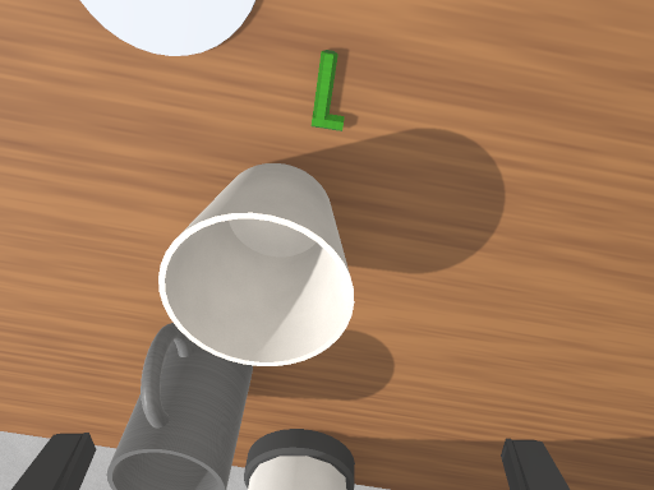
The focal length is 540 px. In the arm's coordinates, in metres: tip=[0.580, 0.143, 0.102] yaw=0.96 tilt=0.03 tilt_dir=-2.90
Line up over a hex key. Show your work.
Hex key: at (326, 93)
Spot straight below the gripper: (331, 132)
Gap right in the image ≈ -0.002 m
Gap up in the image ≈ 0.023 m
Image right, in the arm's axes = (cos(yaw), sin(yaw)) = (cos(0.96), sin(0.96)) = (0.574, 0.819)
Image up, in the arm's axes = (-sin(yaw), cos(yaw)) = (-0.819, 0.574)
Move = gap right * image right + gap up * image up = -0.002 * (0.574, 0.819) + 0.023 * (-0.819, 0.574) = (-0.020, 0.012) m
Goal = tip + move = (0.580, 0.143) + (-0.020, 0.012) = (0.560, 0.155) m
Length of the move = sqrt((-0.020)^2 + 0.012^2) = 0.023 m
Already lined up (within 0.02 m)? 0.023 >= 0.02, so no
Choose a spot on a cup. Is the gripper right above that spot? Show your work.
Cup: at (261, 271)
Spot straight below the gripper: (331, 132)
Gap right in the image ≈ -0.042 m
Gap up in the image ≈ -0.079 m
Image right, in the arm's axes = (cos(yaw), sin(yaw)) = (cos(0.96), sin(0.96)) = (0.574, 0.819)
Image up, in the arm's axes = (-sin(yaw), cos(yaw)) = (-0.819, 0.574)
Move = gap right * image right + gap up * image up = -0.042 * (0.574, 0.819) + (-0.079) * (-0.819, 0.574) = (0.041, -0.080) m
Goal = tip + move = (0.580, 0.143) + (0.041, -0.080) = (0.621, 0.063) m
Length of the move = sqrt(0.041^2 + (-0.080)^2) = 0.090 m
Lined up (within 0.02 m)? 0.090 >= 0.02, so no
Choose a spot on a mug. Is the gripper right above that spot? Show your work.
Mug: at (184, 419)
Spot straight below the gripper: (331, 132)
Gap right in the image ≈ -0.082 m
Gap up in the image ≈ -0.143 m
Image right, in the arm's axes = (cos(yaw), sin(yaw)) = (cos(0.96), sin(0.96)) = (0.574, 0.819)
Image up, in the arm's axes = (-sin(yaw), cos(yaw)) = (-0.819, 0.574)
Move = gap right * image right + gap up * image up = -0.082 * (0.574, 0.819) + (-0.143) * (-0.819, 0.574) = (0.070, -0.149) m
Goal = tip + move = (0.580, 0.143) + (0.070, -0.149) = (0.650, -0.006) m
Length of the move = sqrt(0.070^2 + (-0.149)^2) = 0.165 m
Lined up (within 0.02 m)? 0.165 >= 0.02, so no
